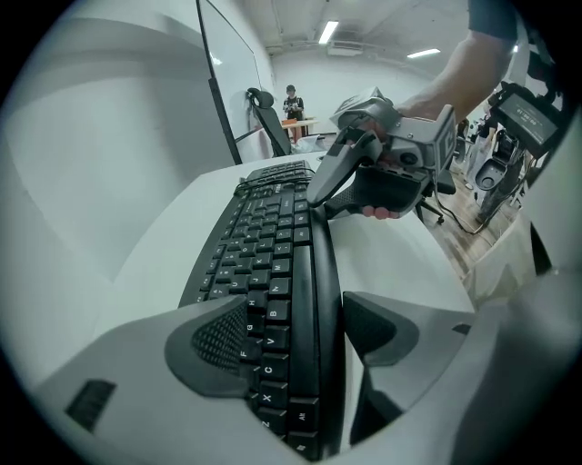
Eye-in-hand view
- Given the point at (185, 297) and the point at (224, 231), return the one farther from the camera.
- the point at (224, 231)
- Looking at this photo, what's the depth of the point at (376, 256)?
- 149 millimetres
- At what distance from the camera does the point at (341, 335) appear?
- 76 millimetres
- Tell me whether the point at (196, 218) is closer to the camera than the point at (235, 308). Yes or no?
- no
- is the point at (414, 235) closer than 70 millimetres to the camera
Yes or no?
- no
